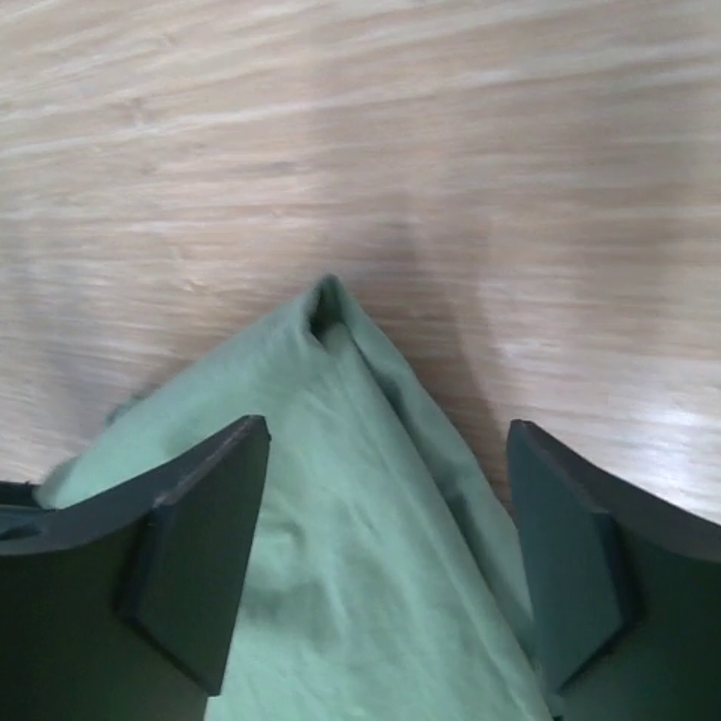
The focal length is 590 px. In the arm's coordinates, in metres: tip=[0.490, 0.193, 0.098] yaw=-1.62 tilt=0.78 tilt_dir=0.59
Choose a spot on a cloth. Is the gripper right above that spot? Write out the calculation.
Cloth: pixel (383, 609)
Spot straight below the gripper: (494, 361)
Error right in the image ~ -0.030 m
Error up in the image ~ -0.101 m
Image right, in the arm's axes = (cos(yaw), sin(yaw)) = (cos(-1.62), sin(-1.62)) = (-0.049, -0.999)
Image up, in the arm's axes = (-sin(yaw), cos(yaw)) = (0.999, -0.049)
Move = error right * image right + error up * image up = -0.030 * (-0.049, -0.999) + (-0.101) * (0.999, -0.049) = (-0.099, 0.035) m
New position = tip + move = (0.490, 0.193) + (-0.099, 0.035) = (0.391, 0.228) m
Length of the move = sqrt((-0.099)**2 + 0.035**2) = 0.105 m
Lined up (within 0.02 m)? 0.105 >= 0.02, so no
